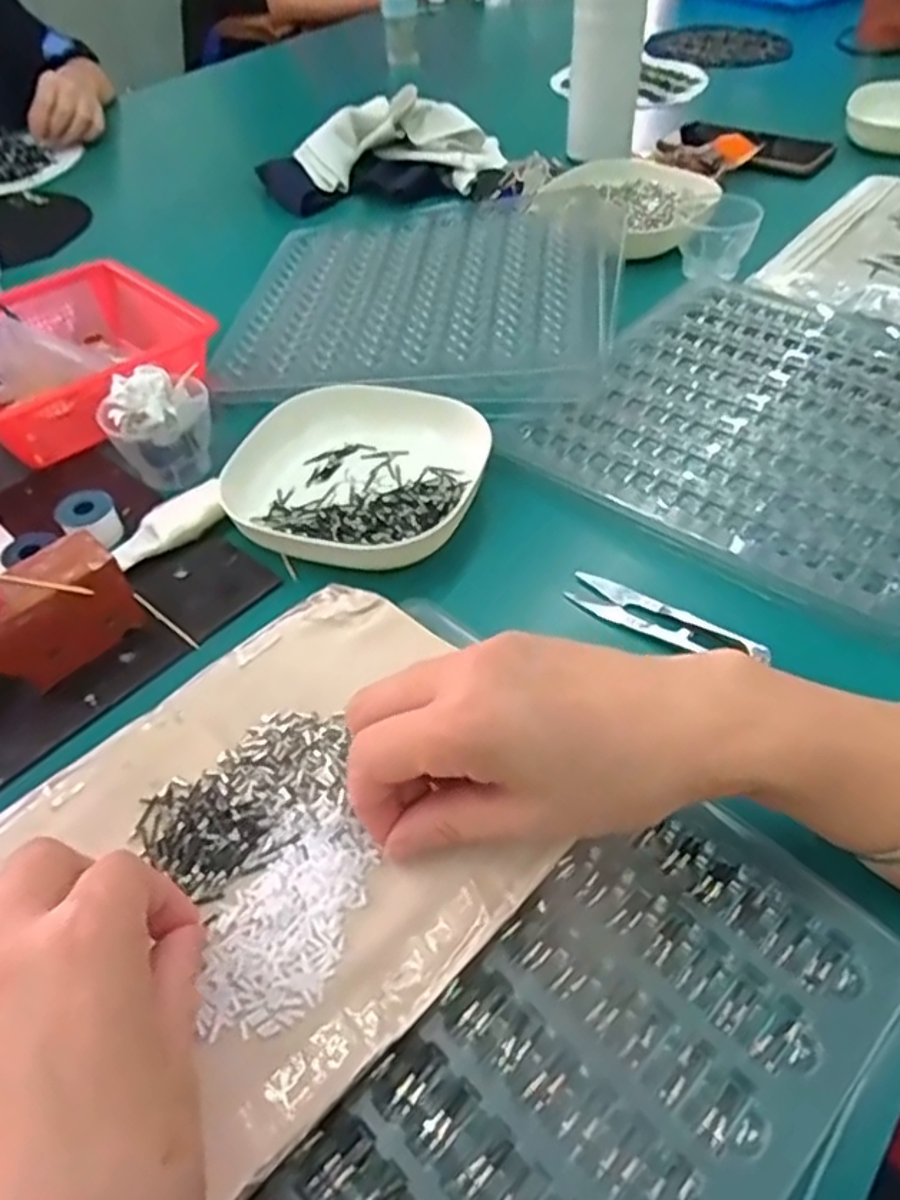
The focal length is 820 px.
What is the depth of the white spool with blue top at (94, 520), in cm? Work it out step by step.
Opposite edges: (54, 519), (121, 519)
Real size: about 3.8 cm
Size in pixels = 121 - 54 = 67 px
Distance from the camera = focal length * real size / size in pixels = 820 * 3.8 / 67 = 46.5 cm
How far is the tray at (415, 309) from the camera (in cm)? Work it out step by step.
Opposite edges: (243, 304), (618, 304)
Real size: about 28.5 cm
Size in pixels = 618 - 243 = 375 px
Distance from the camera = focal length * real size / size in pixels = 820 * 28.5 / 375 = 62.3 cm
